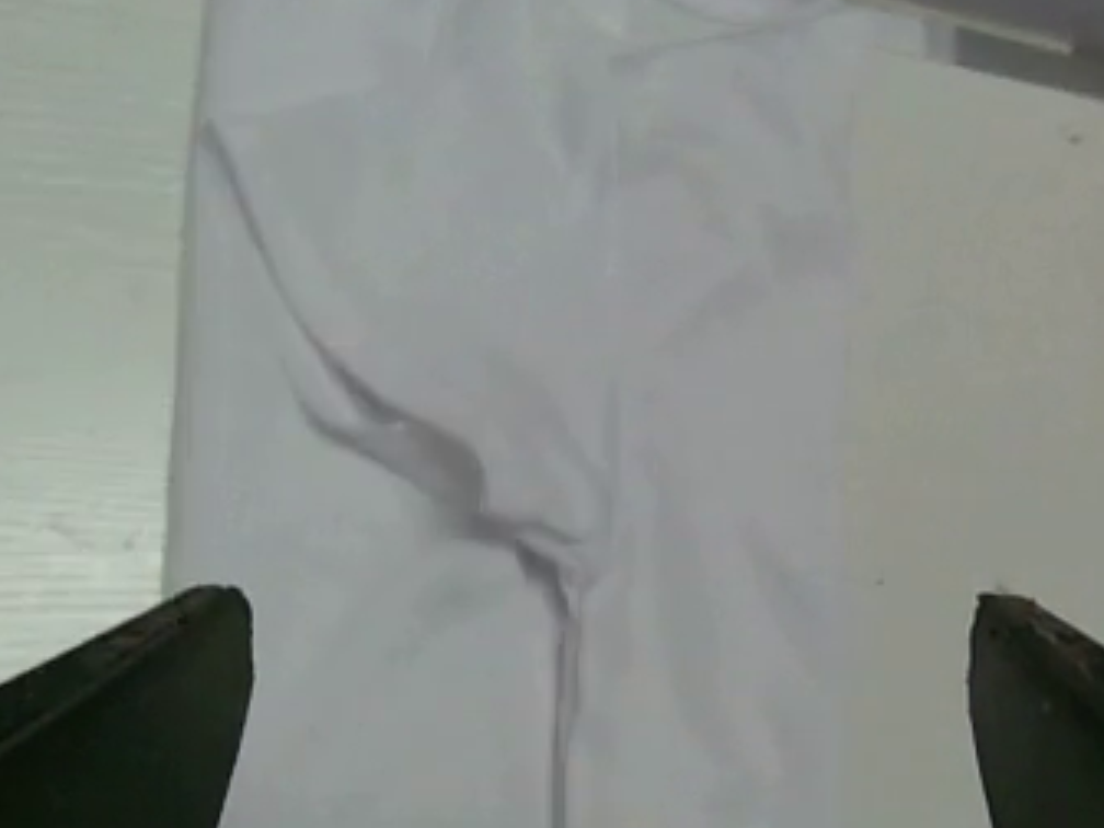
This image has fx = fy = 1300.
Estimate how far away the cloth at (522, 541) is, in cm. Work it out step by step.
Actual span ~ 21.4 cm
Edges: (171, 531), (841, 551)
Apparent span = sqrt((841 - 171)**2 + (551 - 531)**2) = 670 px
Distance = focal length * actual span / apparent span = 1300 * 21.4 / 670 = 41.5 cm
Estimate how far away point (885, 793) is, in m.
0.432
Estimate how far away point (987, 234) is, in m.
0.495
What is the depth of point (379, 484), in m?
0.375
